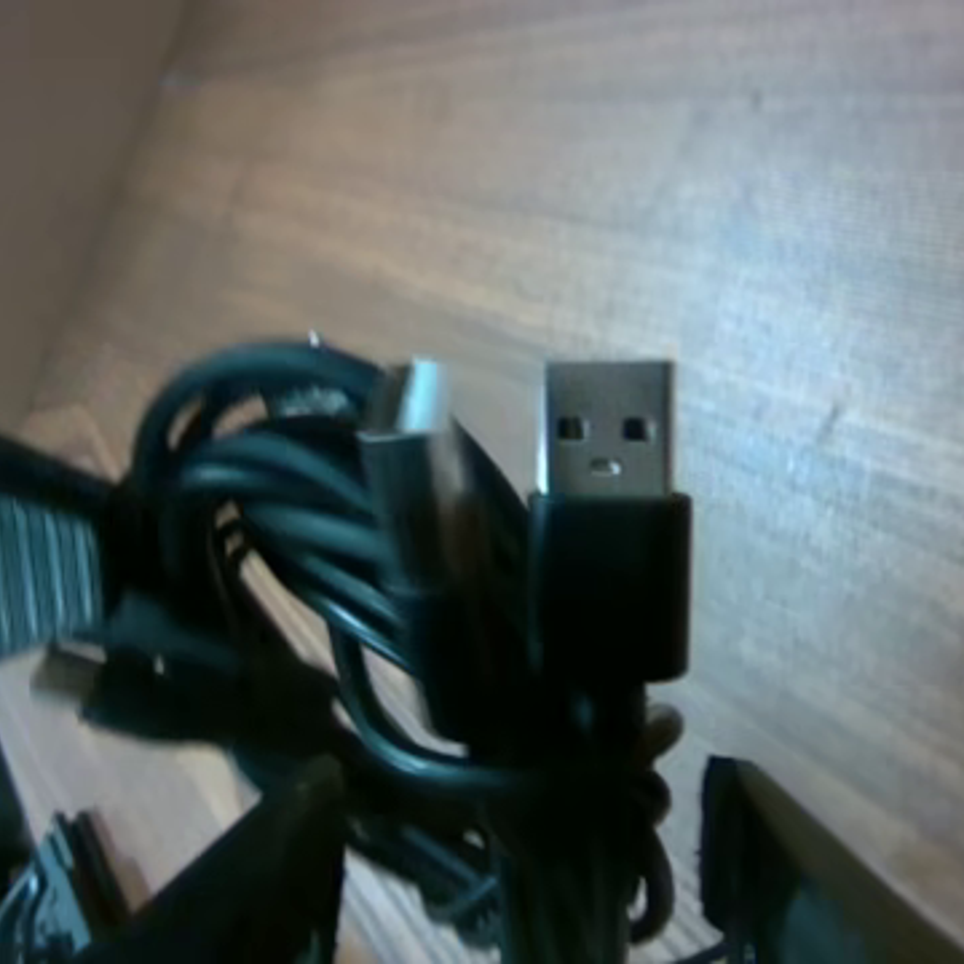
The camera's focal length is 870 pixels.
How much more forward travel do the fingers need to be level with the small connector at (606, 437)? 0.6 centimetres
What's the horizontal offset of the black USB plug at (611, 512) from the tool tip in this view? right by 0.8 centimetres
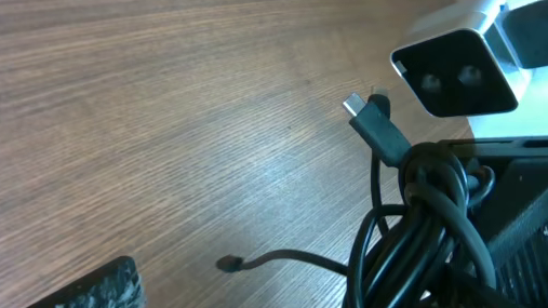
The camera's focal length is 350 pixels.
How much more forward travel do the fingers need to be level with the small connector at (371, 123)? 5.0 centimetres
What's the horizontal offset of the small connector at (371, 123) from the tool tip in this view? right by 3.0 centimetres
